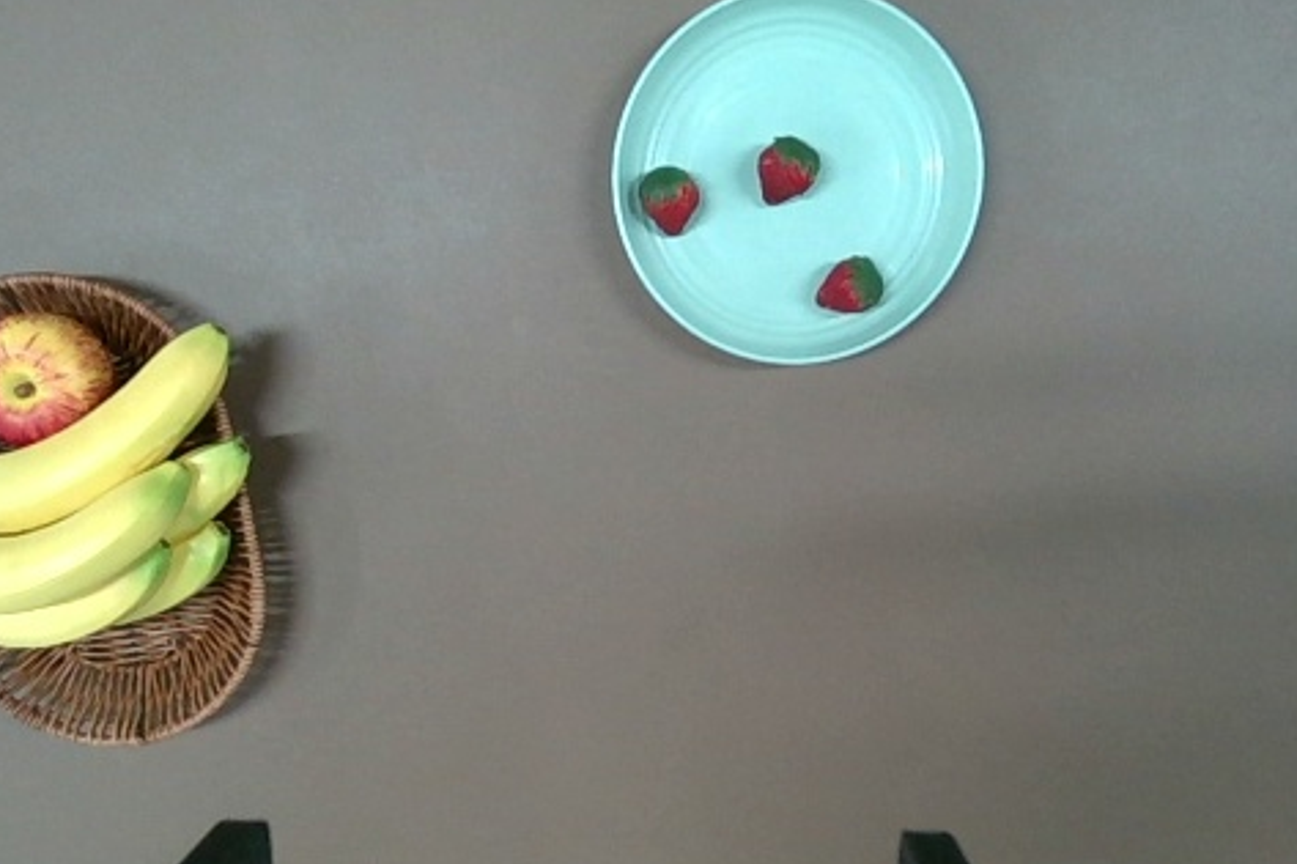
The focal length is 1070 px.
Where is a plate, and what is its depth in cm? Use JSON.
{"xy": [823, 64], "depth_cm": 57.4}
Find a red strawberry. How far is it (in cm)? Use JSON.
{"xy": [788, 160], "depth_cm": 55.7}
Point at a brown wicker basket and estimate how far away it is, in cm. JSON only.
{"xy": [141, 681], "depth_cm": 64.6}
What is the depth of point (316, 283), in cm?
60.9
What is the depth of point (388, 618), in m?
0.648
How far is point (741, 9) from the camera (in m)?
0.557
